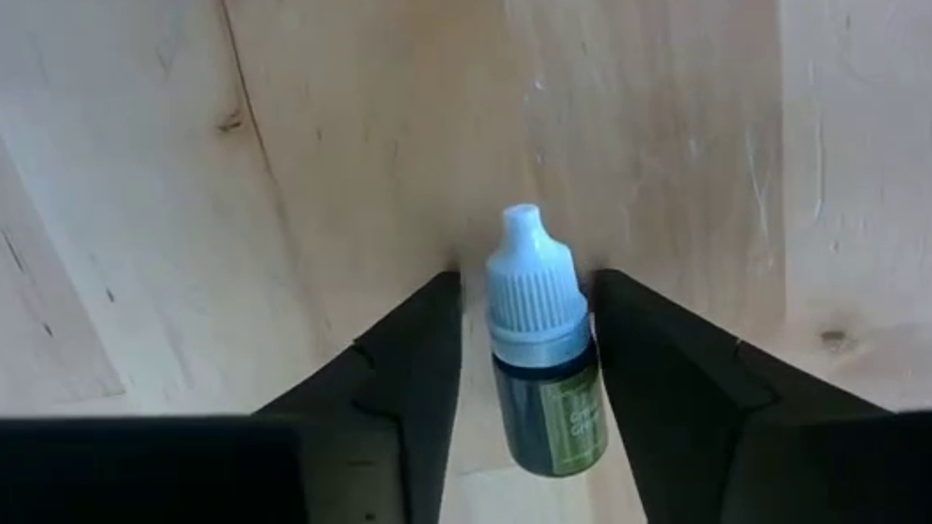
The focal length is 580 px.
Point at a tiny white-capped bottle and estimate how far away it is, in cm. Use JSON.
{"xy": [546, 355], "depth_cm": 9.2}
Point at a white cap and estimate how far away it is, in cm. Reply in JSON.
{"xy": [537, 304], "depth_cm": 9.1}
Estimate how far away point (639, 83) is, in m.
0.094
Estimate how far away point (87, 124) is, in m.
0.097
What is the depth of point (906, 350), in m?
0.111
